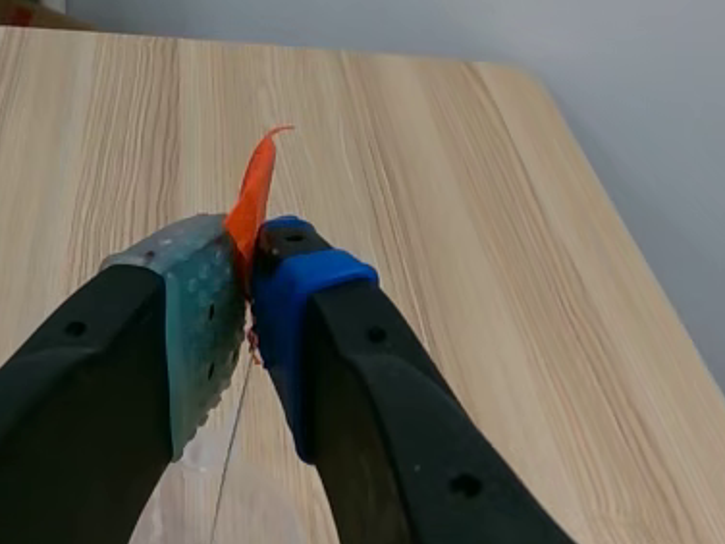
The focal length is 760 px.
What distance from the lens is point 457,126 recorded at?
728 mm

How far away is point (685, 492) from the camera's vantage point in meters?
0.509

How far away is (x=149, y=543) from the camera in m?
0.414

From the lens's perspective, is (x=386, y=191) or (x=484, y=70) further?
(x=484, y=70)

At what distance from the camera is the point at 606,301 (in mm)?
610

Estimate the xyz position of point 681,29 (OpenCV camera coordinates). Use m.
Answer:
(0.308, -0.234, 0.730)

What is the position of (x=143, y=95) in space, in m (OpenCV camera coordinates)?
(-0.200, -0.161, 0.673)

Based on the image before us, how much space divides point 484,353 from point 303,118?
0.283m

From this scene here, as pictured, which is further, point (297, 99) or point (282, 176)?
point (297, 99)

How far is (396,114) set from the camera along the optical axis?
28.44 inches

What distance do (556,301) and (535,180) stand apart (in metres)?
0.143

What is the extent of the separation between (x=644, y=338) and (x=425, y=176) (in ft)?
0.733

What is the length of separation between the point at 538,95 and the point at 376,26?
0.666ft

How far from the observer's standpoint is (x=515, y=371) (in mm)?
546

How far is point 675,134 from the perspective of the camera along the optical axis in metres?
0.797

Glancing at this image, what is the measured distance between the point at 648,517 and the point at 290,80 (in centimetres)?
48.6

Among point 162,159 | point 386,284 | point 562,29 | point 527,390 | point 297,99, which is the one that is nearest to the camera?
point 527,390

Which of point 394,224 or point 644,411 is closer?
point 644,411

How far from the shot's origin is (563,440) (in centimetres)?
51.5

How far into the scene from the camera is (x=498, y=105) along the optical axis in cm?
76.5

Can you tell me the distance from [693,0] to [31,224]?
0.621 meters

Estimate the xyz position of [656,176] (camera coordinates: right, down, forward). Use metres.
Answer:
(0.320, -0.105, 0.835)

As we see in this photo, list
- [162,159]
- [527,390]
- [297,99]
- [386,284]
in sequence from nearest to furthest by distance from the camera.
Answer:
[527,390], [386,284], [162,159], [297,99]
